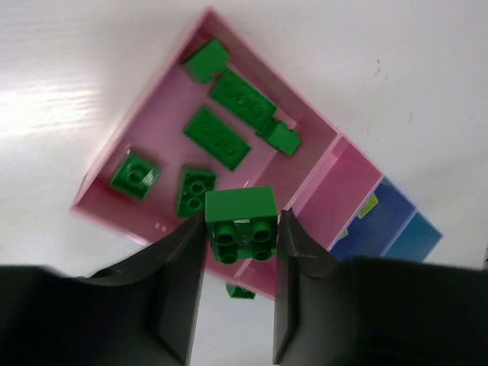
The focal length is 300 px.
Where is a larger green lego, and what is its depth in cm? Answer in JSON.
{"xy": [241, 216], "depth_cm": 13.4}
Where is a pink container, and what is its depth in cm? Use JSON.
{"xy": [325, 181], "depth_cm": 35.4}
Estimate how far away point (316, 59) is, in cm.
31.0
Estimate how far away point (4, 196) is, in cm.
24.7
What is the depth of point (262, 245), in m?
0.143
